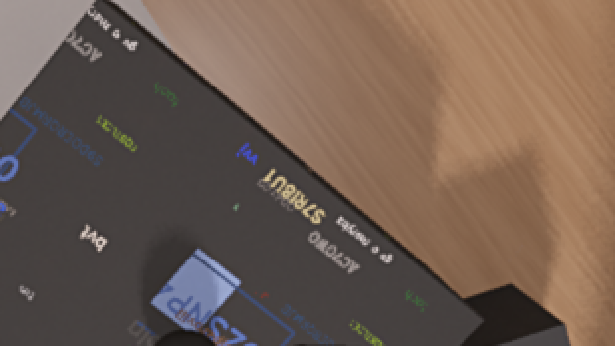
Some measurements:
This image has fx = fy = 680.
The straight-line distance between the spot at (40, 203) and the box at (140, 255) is 42 millimetres.
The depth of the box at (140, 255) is 255 millimetres.
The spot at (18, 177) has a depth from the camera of 240 millimetres.
